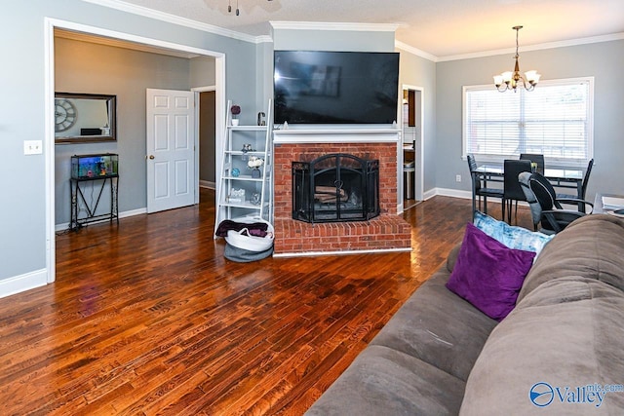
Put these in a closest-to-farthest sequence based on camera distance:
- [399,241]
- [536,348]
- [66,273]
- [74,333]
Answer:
[536,348]
[74,333]
[66,273]
[399,241]

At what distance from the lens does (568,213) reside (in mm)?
3834

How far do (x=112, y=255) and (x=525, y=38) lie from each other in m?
6.21

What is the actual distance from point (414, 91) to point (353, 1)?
3554mm

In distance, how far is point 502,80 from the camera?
18.7 ft

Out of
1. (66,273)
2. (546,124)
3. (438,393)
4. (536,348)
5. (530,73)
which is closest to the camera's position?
(536,348)

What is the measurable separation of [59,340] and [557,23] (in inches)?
244

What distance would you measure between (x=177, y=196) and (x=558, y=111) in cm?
630

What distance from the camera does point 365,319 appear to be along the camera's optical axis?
2945mm

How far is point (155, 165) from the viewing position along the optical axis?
22.0 feet

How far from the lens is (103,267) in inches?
159

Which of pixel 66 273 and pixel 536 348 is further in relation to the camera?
pixel 66 273

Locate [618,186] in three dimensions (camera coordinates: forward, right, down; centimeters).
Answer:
(618, 452, -32)

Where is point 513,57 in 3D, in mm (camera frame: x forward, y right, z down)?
(6879, 3302, -2463)

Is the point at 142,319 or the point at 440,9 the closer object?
the point at 142,319

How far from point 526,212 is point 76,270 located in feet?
20.4

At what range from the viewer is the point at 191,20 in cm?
468

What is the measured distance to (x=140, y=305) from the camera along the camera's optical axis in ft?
10.4

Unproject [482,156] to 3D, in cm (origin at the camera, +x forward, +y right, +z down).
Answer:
(751, 305, -93)

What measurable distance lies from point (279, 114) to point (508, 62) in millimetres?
4375

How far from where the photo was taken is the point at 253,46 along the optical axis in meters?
5.58

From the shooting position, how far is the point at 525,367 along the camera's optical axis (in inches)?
32.9

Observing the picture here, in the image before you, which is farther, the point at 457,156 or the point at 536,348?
the point at 457,156
